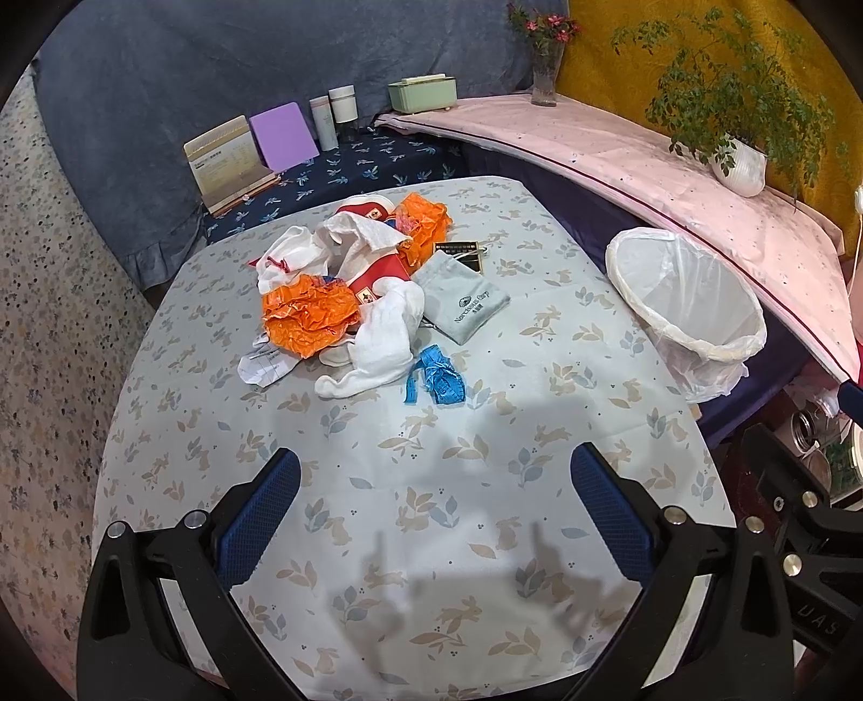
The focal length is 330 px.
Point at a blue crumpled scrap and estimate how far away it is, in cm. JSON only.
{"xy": [440, 375], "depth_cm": 27.6}
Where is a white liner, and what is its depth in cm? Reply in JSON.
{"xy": [696, 302], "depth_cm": 41.2}
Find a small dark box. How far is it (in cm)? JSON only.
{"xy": [464, 254], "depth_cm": 35.7}
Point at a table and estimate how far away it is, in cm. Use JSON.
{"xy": [432, 486], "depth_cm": 23.0}
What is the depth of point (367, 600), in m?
0.18
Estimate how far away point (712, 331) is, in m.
0.39
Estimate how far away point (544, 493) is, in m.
0.22
